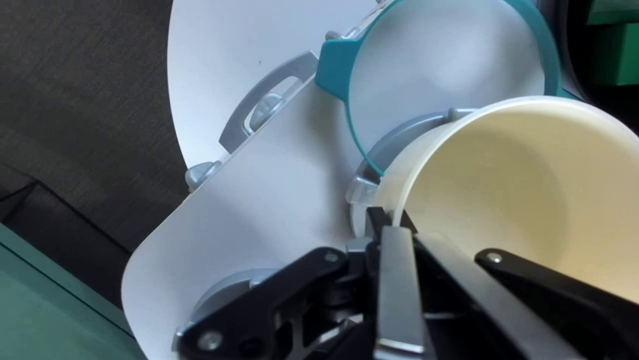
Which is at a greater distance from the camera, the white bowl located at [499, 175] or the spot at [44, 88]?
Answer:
the spot at [44, 88]
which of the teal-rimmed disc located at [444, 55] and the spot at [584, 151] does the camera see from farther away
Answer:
the teal-rimmed disc located at [444, 55]
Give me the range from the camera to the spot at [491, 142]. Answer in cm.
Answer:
19.5 centimeters
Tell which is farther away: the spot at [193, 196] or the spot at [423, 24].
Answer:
the spot at [193, 196]
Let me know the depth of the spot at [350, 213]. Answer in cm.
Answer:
25.9 centimeters
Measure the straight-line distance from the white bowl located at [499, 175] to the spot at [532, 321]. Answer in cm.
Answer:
13.5 centimeters
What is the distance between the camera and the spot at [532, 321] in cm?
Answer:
8.3 centimeters
